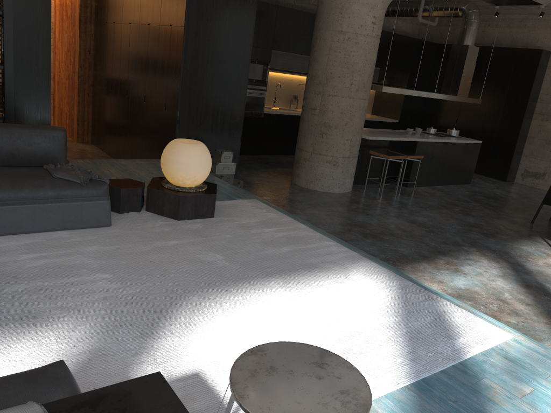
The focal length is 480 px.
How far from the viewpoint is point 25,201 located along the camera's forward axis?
3402 millimetres

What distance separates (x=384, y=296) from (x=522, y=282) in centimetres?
271

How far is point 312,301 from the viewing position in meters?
3.07

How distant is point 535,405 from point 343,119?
18.9 ft

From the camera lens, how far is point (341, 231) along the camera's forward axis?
19.7 ft

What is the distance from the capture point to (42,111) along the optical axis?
16.7 feet

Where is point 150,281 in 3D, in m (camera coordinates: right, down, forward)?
(-0.79, 0.48, 3.02)

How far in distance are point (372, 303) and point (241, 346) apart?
1074 millimetres

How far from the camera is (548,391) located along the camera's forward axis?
2.48m

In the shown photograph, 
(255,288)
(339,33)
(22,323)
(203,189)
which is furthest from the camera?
(339,33)

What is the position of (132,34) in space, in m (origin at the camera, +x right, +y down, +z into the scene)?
(-2.12, -2.56, 7.08)

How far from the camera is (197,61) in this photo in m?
5.99

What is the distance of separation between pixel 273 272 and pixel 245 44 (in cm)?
392

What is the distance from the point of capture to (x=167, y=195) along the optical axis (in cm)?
418

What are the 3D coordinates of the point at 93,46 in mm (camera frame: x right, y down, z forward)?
(-3287, -2898, 8622)

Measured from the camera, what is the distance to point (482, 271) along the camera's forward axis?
5332 mm

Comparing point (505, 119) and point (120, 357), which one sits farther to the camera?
point (505, 119)

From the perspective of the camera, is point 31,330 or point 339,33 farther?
point 339,33

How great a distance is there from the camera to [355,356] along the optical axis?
99.6 inches

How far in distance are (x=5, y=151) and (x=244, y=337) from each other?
2.54 m

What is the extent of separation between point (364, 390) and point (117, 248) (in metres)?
2.43

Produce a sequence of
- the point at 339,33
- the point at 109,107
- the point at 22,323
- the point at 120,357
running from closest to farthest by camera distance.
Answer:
the point at 120,357 → the point at 22,323 → the point at 339,33 → the point at 109,107

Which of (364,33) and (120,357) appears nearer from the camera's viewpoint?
(120,357)
